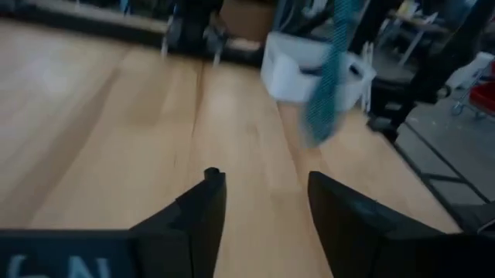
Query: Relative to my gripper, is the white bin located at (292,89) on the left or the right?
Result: That's right.
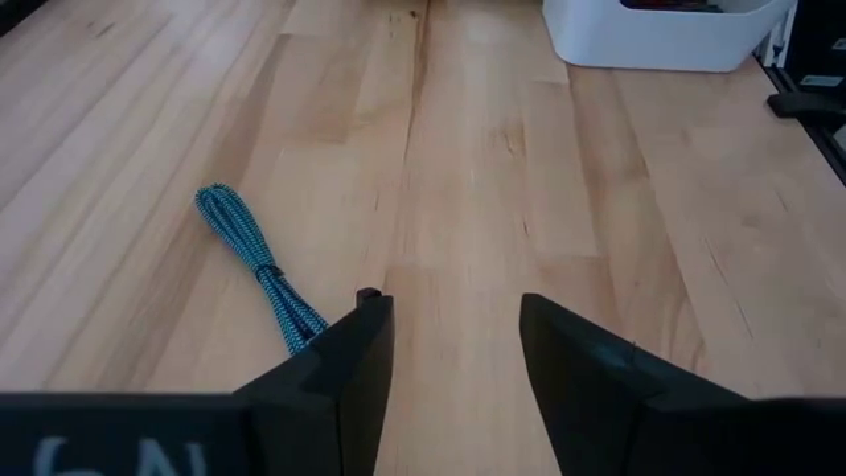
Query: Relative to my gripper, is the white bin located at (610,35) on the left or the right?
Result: That's right.
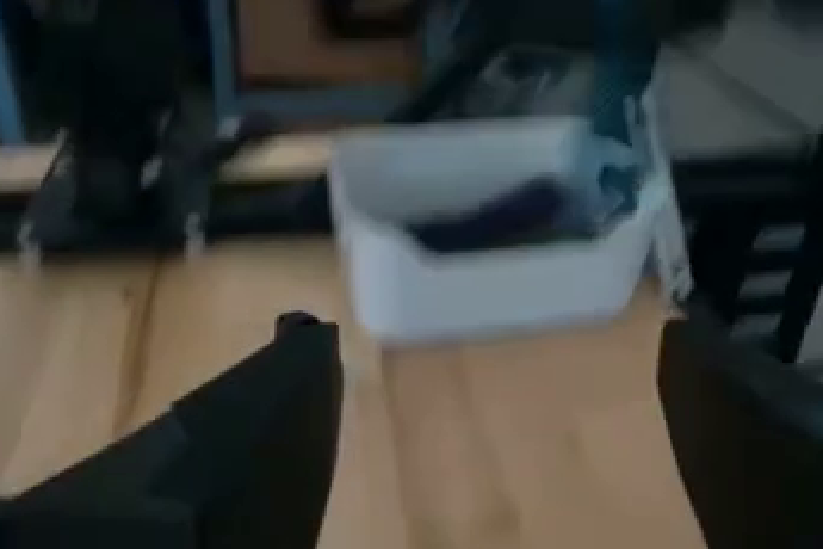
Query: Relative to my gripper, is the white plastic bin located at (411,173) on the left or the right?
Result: That's left.
